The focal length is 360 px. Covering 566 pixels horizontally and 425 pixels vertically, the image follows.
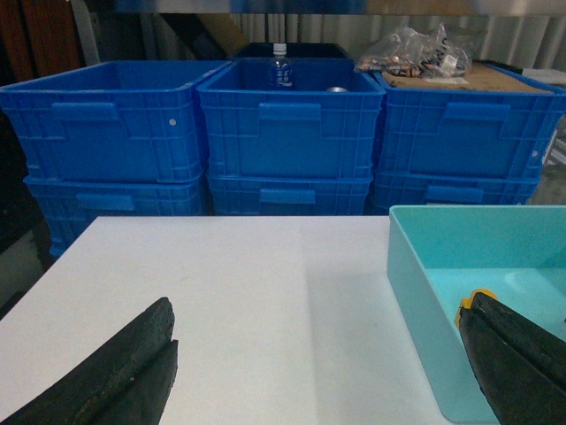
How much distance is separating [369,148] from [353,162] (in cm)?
3.7

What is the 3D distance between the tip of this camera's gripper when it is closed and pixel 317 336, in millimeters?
322

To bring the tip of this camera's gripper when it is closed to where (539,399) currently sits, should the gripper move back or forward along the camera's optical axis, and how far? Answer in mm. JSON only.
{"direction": "back", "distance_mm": 23}

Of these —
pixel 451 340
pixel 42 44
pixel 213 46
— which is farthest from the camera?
pixel 213 46

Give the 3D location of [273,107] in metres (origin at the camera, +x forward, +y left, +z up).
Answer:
(0.579, 0.029, 0.185)

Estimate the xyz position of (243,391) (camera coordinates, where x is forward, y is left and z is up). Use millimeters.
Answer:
(343, 46, -163)

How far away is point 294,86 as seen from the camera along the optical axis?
36.33 inches

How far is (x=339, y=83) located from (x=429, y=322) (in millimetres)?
763

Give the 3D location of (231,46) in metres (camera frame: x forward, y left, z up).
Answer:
(1.414, 0.239, 0.697)

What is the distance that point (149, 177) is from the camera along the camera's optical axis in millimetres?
622

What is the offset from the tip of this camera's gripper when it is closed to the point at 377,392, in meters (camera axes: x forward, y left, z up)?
(0.243, -0.074, -0.142)

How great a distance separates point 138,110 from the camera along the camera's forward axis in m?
0.559

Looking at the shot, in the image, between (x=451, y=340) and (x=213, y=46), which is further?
(x=213, y=46)

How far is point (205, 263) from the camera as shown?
523 mm

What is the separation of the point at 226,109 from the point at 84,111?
218 mm

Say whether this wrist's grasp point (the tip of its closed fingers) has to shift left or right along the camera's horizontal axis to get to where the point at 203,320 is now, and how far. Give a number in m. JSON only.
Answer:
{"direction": "left", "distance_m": 0.113}

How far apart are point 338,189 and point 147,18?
3.155 feet

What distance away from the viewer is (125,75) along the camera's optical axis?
2.959 ft

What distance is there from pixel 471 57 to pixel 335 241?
2.124ft

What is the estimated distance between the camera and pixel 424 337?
1.161 ft

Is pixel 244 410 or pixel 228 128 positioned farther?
pixel 228 128

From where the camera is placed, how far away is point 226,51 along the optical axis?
1355 millimetres

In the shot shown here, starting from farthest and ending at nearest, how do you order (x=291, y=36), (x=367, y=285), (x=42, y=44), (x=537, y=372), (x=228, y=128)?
(x=291, y=36) → (x=42, y=44) → (x=228, y=128) → (x=367, y=285) → (x=537, y=372)

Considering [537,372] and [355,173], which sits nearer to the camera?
[537,372]

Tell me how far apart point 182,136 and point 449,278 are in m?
0.461

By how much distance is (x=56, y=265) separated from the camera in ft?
1.692

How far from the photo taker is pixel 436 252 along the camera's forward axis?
491mm
